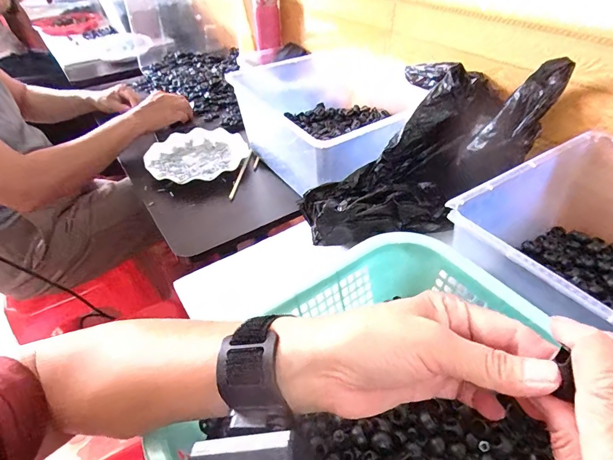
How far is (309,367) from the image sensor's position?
0.203 metres

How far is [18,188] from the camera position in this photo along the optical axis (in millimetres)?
623

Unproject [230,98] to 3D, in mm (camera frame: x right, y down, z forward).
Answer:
(-175, -303, 856)

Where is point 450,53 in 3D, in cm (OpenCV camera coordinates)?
(22.7, -27.8, 58.5)

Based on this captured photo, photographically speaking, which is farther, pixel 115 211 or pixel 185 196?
pixel 115 211

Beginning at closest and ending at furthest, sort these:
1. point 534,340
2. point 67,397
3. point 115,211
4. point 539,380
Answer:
point 539,380 → point 534,340 → point 67,397 → point 115,211

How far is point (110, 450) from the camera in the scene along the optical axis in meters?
0.596

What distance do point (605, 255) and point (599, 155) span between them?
124 millimetres

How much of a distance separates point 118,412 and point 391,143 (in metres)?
0.450

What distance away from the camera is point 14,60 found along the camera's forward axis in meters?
1.342

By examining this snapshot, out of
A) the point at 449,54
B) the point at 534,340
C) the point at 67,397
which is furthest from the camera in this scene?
the point at 449,54

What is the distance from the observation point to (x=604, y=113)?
18.02 inches

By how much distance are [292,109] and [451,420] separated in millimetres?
619

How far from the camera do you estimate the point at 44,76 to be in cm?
133.5

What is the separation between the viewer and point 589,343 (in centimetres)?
16.0

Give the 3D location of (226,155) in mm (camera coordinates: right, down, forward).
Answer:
(-149, -139, 693)

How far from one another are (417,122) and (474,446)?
1.292ft

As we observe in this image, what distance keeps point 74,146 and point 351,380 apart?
2.088 feet

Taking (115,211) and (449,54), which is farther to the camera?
(115,211)

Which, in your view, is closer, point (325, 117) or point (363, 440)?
point (363, 440)

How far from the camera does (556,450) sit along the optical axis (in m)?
0.167

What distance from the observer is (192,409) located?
0.236m

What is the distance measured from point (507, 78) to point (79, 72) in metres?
1.029
